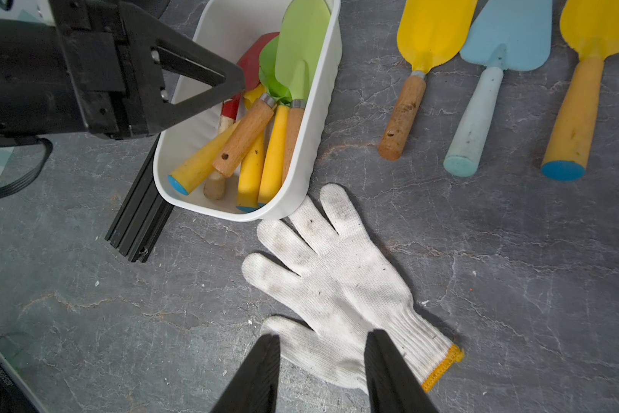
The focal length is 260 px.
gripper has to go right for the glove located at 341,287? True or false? True
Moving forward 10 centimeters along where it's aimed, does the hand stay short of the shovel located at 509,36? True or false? True
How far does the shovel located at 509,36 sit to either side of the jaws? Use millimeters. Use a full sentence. The left/right displacement of the shovel located at 509,36 relative to the tool tip is 177 millimeters to the right.
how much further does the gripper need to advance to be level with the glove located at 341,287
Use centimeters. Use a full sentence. Depth-wise, along the approach, the glove located at 341,287 lies in front of the fingers by 12.5 centimeters.
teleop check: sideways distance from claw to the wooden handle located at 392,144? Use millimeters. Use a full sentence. The off-center distance of the wooden handle located at 392,144 from the gripper centerline is 62 millimeters to the right.
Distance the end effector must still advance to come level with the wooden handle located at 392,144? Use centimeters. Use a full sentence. Along where the gripper points, the separation between its tips and the wooden handle located at 392,144 is 16.9 centimeters.
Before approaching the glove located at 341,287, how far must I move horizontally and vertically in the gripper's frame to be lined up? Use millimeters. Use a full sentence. The alignment correction needed for the glove located at 341,287 in the gripper frame is 17 millimeters to the right and 85 millimeters down.
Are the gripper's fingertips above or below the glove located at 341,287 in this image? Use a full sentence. In the image, the gripper's fingertips are below the glove located at 341,287.
